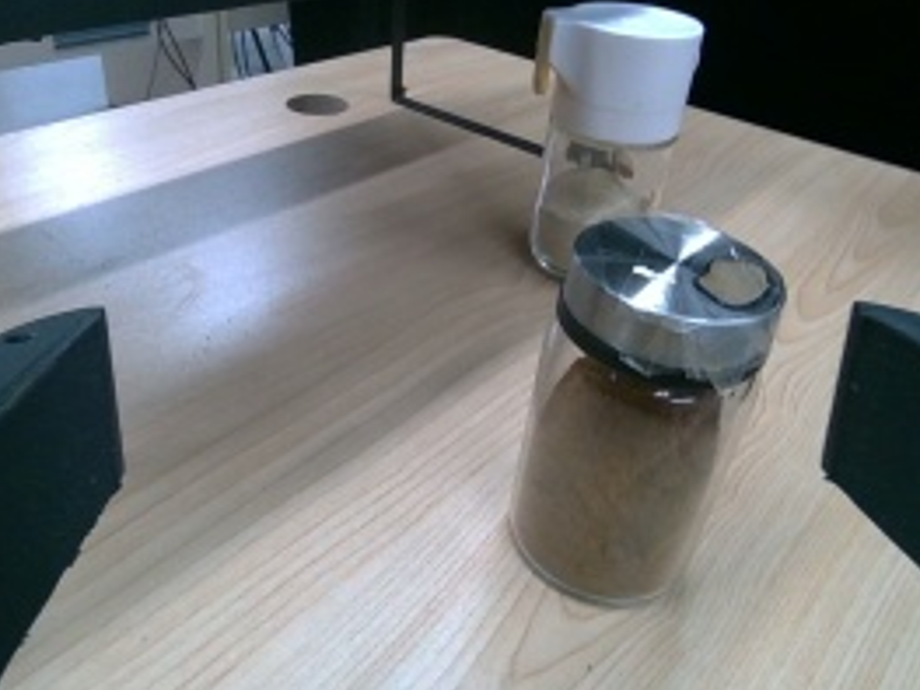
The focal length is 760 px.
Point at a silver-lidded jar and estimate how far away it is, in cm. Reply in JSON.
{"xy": [659, 341], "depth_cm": 21.8}
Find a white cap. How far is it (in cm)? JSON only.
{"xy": [617, 50], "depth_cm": 38.2}
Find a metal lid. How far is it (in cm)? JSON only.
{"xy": [673, 295], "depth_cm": 22.1}
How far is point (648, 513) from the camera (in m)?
0.254
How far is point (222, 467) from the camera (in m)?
0.330
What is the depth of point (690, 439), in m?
0.235
